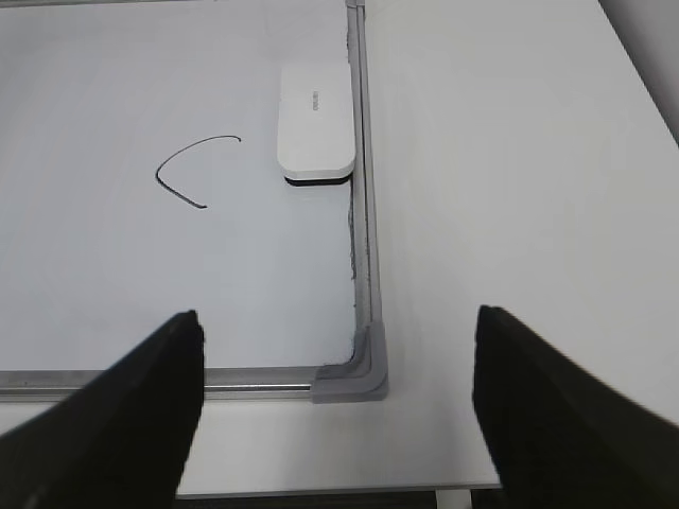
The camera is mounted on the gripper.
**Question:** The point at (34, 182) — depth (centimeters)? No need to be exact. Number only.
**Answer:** 43

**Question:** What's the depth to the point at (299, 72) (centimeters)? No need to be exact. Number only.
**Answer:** 51

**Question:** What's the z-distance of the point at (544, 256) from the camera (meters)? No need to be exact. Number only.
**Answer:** 0.39

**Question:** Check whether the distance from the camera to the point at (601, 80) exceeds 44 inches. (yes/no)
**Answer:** No.

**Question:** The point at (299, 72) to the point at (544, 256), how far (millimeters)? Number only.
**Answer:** 284

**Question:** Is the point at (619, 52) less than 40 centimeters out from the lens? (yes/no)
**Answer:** No.

